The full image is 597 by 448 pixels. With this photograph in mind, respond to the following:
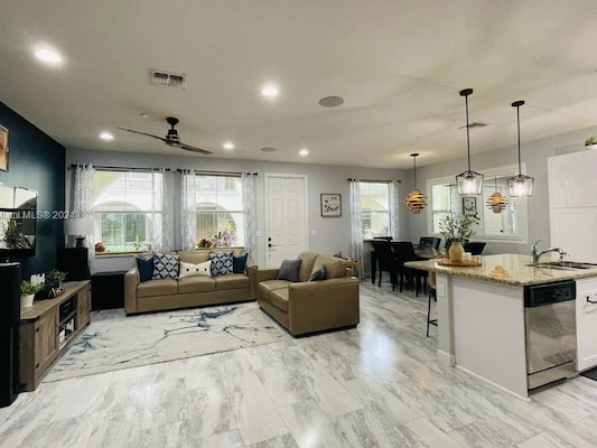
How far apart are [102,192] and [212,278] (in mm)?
2418

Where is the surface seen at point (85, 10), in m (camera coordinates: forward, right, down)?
(1.94, -1.33, -1.33)

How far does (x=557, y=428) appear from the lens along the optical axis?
2.23 m

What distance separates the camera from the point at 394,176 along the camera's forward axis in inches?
306

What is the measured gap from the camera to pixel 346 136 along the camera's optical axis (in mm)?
4773

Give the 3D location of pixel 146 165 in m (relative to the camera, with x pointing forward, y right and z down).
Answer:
(5.55, -2.67, -1.03)

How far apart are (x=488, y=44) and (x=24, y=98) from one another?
4226 mm

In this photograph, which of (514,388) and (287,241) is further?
(287,241)

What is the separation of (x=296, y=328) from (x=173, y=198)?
3.42 metres

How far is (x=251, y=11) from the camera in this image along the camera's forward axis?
1984mm

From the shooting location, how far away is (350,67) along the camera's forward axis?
2707mm

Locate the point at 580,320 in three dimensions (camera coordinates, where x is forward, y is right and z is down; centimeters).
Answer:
(280, 234, 80)

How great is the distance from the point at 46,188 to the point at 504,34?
17.7ft

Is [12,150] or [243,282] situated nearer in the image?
[12,150]

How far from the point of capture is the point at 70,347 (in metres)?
3.49

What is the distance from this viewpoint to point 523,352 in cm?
251

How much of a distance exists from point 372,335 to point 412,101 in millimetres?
2664

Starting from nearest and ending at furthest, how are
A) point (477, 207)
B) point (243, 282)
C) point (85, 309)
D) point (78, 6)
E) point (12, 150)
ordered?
point (78, 6)
point (12, 150)
point (85, 309)
point (243, 282)
point (477, 207)

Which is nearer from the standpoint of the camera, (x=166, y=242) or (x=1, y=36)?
(x=1, y=36)

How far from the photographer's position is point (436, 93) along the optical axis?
3273mm

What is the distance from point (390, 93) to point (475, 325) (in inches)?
90.2

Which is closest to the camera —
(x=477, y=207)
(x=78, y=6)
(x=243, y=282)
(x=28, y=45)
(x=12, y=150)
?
(x=78, y=6)

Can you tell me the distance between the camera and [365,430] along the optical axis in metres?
2.20
